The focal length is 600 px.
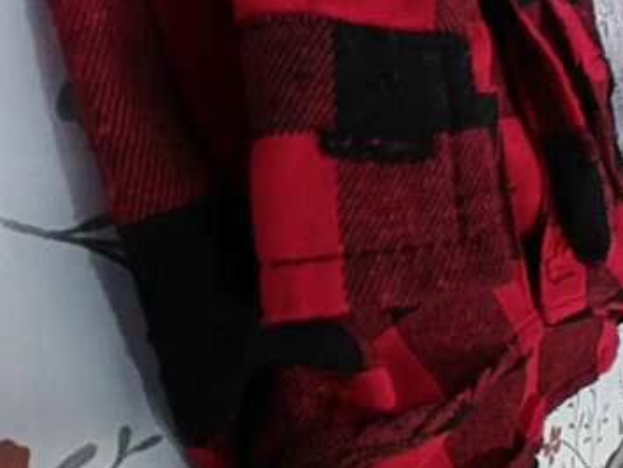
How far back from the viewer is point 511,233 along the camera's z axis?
0.09 meters

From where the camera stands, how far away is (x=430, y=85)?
3.35 inches

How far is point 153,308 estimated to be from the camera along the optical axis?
9.0 centimetres

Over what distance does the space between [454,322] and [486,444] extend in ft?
0.15

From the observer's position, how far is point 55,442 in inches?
3.37

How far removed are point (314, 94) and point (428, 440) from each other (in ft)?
0.24

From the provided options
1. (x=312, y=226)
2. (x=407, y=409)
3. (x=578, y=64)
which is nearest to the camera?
(x=312, y=226)

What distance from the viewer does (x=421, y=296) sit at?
0.08m

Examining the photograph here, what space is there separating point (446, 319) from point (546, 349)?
0.09m

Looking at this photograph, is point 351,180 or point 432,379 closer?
point 351,180

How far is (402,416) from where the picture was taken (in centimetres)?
10.8

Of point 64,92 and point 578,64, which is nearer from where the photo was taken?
point 64,92

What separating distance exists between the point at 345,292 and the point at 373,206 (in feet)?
0.04

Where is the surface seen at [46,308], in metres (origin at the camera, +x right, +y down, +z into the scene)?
(-0.041, 0.011, 0.086)

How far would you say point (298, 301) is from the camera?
78mm

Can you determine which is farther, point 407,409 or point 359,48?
point 407,409

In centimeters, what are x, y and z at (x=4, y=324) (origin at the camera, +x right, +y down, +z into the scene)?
(-4.6, 1.3, 8.1)

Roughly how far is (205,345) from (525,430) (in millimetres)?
131

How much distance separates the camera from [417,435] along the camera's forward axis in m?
0.11

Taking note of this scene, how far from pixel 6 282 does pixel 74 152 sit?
23mm

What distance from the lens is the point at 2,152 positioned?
8.1 centimetres

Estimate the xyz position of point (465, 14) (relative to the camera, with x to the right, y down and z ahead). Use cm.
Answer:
(2.5, -3.6, 9.1)

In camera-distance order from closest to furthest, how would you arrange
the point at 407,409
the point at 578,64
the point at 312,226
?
the point at 312,226, the point at 407,409, the point at 578,64
